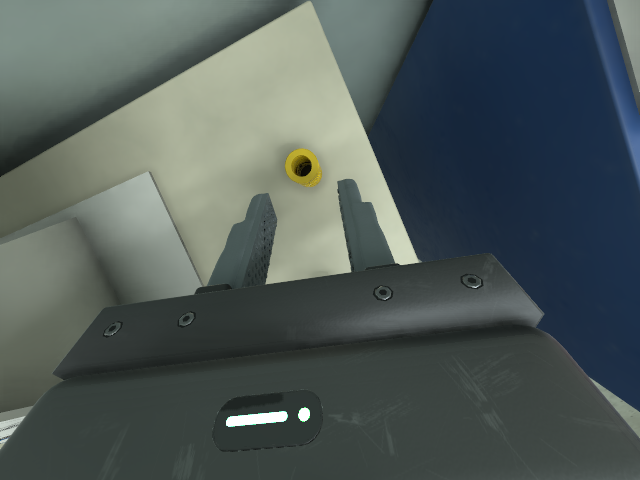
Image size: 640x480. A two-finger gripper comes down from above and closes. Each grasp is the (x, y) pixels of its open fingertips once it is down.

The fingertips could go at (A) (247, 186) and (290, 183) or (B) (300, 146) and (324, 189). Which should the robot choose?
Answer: B

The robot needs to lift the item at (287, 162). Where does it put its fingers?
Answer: [[287, 191], [327, 150]]

